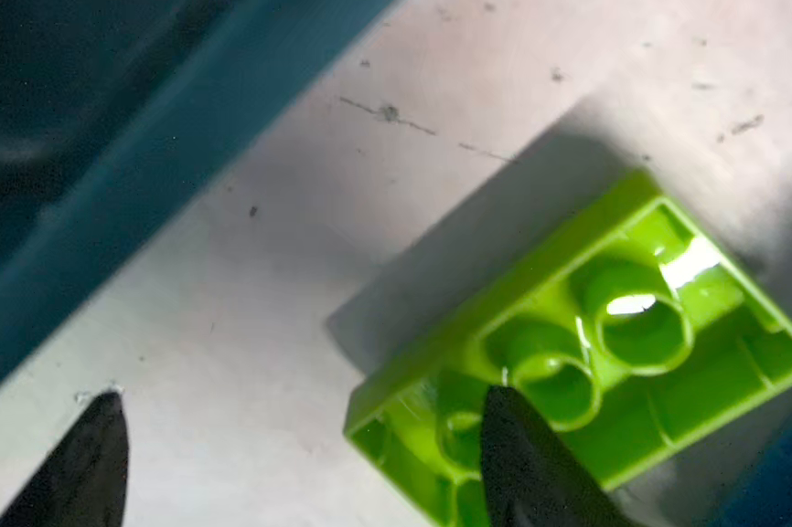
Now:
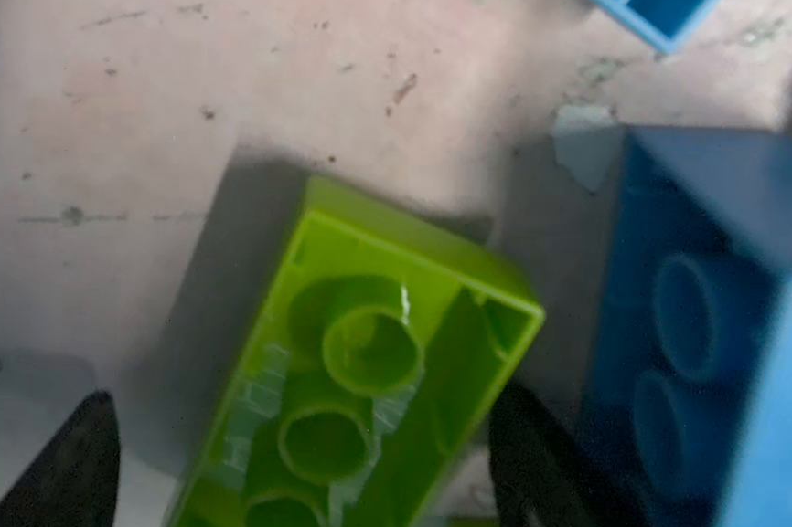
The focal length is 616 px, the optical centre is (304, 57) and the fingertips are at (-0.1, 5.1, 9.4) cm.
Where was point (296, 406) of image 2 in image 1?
[542, 350]
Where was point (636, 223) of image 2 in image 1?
out of view
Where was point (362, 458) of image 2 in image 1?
[579, 417]
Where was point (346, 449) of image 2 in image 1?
[570, 404]
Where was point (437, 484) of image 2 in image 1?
[642, 465]
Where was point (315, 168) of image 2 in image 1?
[628, 160]
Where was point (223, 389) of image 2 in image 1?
[455, 314]
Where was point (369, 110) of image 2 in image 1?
[704, 131]
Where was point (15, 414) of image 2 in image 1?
[245, 256]
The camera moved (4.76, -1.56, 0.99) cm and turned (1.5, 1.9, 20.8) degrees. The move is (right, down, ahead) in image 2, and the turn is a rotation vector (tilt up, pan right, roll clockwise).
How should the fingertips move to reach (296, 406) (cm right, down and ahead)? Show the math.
In image 1: (542, 350)
Lens distortion: small
Without the rotation = (542, 350) rotated by (-1.5, -1.9, -20.8) degrees = (612, 265)
Shift in x = 612 - 296 = 316 px
Pixels from centre = 612 - 304 = 308 px
Depth = (focal length * move right - pixels from centre * move ahead) / shift = (616 * 4.76 - 308 * 0.99) / 316 = (2932.16 - 304.92) / 316 = 2627.24 / 316 = 8.3 cm
Right of the camera ~ -0.1 cm
Down from the camera ~ 4.4 cm
Offset = (right, down, depth) - fingertips = (-0.1, 4.4, 8.3) - (-0.1, 5.1, 9.4) = (0.0, -0.7, -1.1) cm
Would closing now pinch that exact spot? maybe
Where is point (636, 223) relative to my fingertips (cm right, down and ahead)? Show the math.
In image 1: out of view, so can't triangulate
Depth by eye ~ 8.1 cm
Right of the camera ~ 4.4 cm
Down from the camera ~ 2.0 cm
Offset = (right, down, depth) - fingertips = (4.4, 2.0, 8.1) - (-0.1, 5.1, 9.4) = (4.5, -3.1, -1.3) cm
Would closing now pinch that exact spot? no
